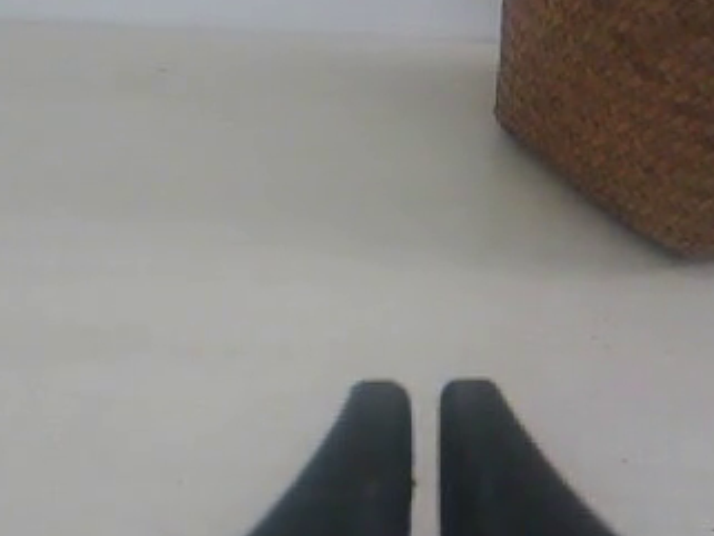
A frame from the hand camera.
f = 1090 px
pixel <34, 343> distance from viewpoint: 0.425 metres
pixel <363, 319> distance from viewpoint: 0.444 metres
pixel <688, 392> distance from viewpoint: 0.413 metres
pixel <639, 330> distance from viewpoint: 0.443 metres
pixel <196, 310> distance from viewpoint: 0.445 metres
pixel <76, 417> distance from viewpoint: 0.394 metres
